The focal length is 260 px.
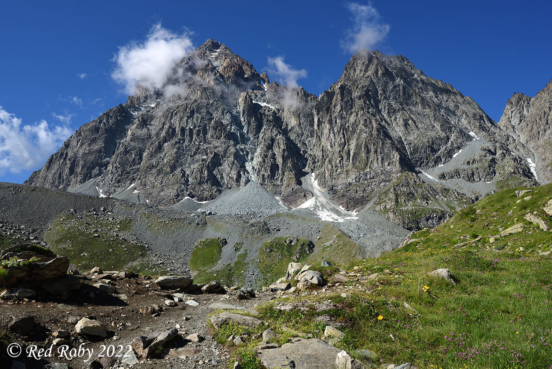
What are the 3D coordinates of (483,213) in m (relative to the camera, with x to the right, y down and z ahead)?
(24.40, 3.43, 31.03)

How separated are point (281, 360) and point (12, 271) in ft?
51.6

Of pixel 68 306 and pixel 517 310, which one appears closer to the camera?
pixel 517 310

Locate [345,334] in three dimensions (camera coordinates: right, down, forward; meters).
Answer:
(2.32, 5.00, 8.78)

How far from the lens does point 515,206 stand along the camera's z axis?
93.0 feet

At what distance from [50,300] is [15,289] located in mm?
1632

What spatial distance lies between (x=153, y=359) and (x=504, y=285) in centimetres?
1419

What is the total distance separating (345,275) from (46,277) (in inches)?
712

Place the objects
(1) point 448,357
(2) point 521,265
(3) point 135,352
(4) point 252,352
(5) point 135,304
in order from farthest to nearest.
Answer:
(5) point 135,304 > (2) point 521,265 > (3) point 135,352 > (4) point 252,352 > (1) point 448,357

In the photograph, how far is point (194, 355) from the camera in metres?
9.61

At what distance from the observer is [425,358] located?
7012mm

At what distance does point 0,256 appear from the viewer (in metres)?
15.5

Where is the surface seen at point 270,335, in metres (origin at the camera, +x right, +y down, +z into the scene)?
(-0.19, 5.39, 9.43)

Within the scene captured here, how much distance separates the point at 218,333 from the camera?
10.9 m

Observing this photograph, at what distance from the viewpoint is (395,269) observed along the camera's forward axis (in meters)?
16.1

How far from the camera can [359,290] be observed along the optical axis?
13414mm

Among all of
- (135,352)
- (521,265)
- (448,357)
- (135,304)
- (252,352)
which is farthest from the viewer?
(135,304)

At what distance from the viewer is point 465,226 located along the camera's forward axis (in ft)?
99.1

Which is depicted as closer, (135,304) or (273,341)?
(273,341)

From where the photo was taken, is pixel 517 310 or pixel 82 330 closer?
pixel 517 310

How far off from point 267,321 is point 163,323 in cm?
627

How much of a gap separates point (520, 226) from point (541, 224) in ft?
4.75

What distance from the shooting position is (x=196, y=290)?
23.4m
